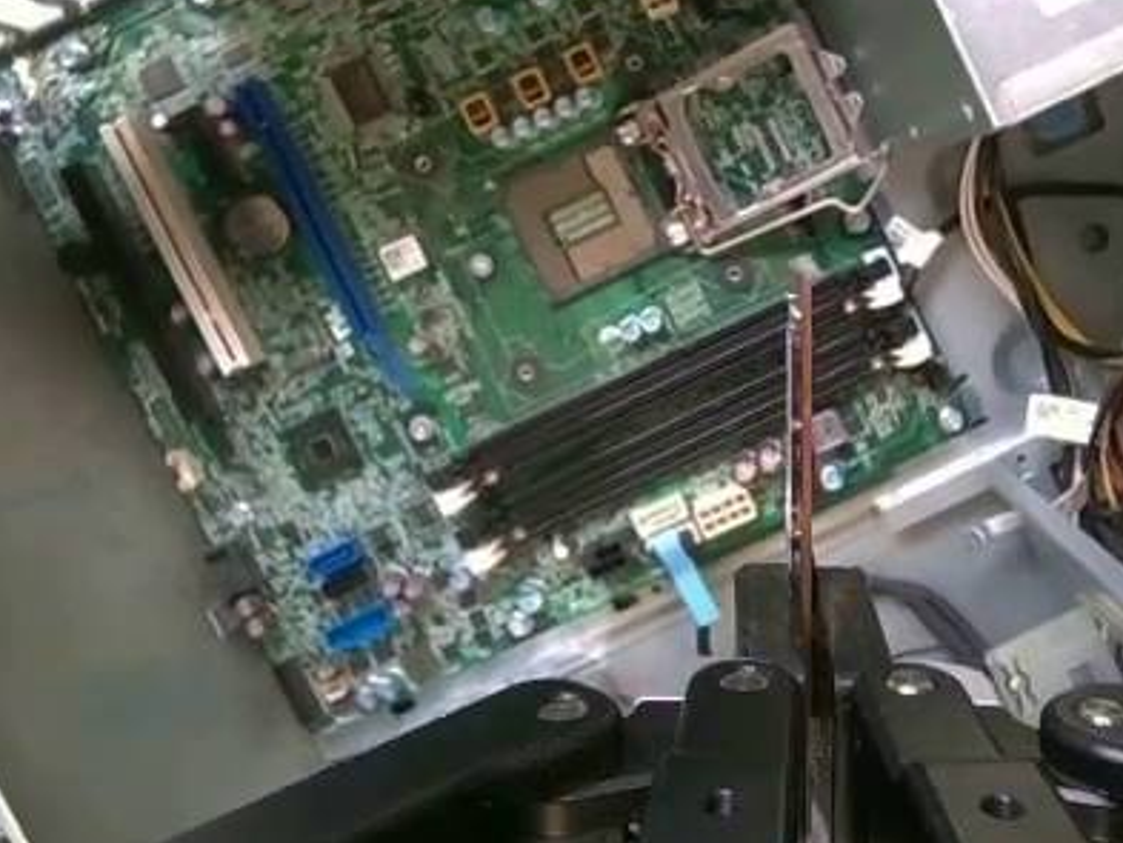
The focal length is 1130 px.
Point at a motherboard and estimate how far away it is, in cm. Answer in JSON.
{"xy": [430, 218], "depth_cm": 36.5}
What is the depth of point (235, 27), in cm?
36.0
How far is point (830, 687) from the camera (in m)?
0.13
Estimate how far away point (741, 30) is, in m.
0.36
